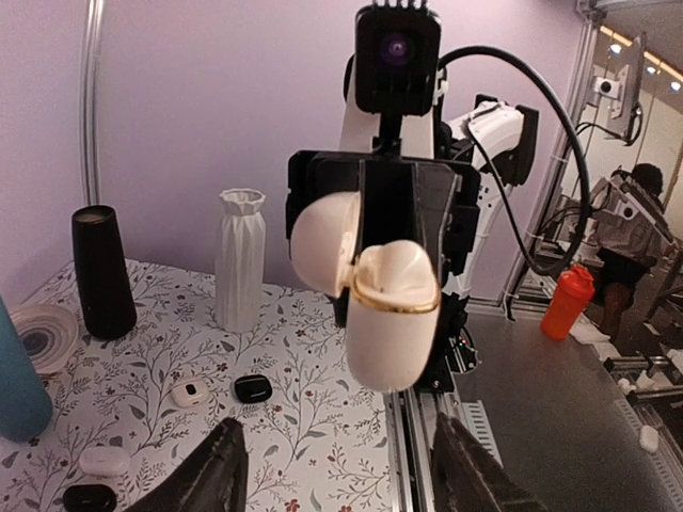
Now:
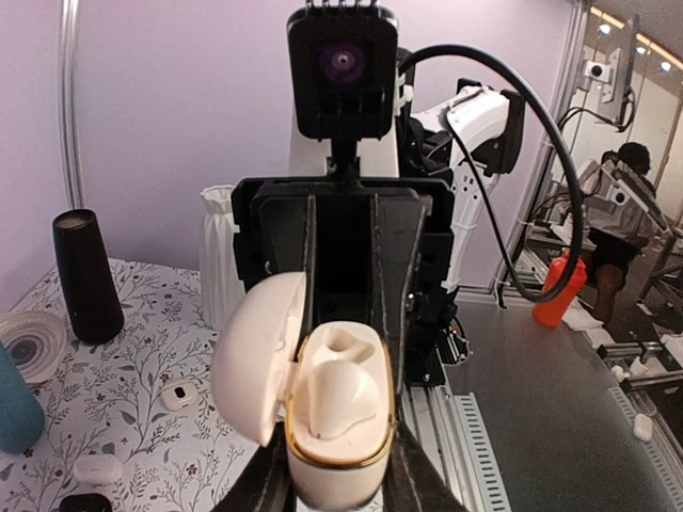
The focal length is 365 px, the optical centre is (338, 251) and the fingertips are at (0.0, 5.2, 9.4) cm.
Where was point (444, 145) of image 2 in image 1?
[467, 151]
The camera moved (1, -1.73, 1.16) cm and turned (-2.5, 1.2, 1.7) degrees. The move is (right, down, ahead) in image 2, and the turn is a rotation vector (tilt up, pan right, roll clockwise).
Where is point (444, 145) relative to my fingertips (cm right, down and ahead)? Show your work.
Match in image 1: (467, 151)
Lens distortion: too large to triangulate
Estimated depth ≈ 27.7 cm
Right of the camera ≈ 8.6 cm
Down from the camera ≈ -8.5 cm
From the fingertips = (right, down, depth) − fingertips = (8.6, -8.5, 27.7) − (0.0, 5.2, 9.4) = (8.6, -13.7, 18.3) cm
Would the fingertips close on that exact spot? no
